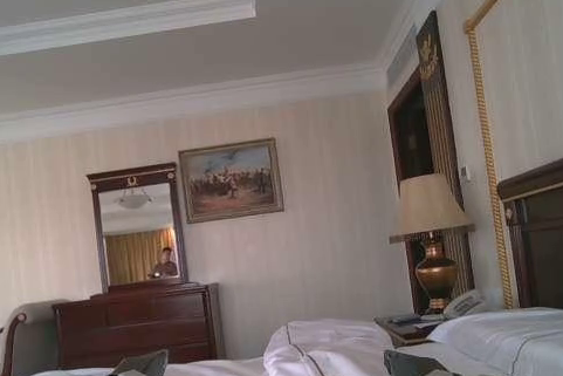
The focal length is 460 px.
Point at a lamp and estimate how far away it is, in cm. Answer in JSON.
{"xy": [430, 210], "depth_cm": 229.2}
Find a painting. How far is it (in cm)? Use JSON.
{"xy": [229, 180], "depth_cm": 370.1}
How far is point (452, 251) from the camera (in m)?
2.63
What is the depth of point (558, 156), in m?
1.61
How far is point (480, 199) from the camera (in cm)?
225.0
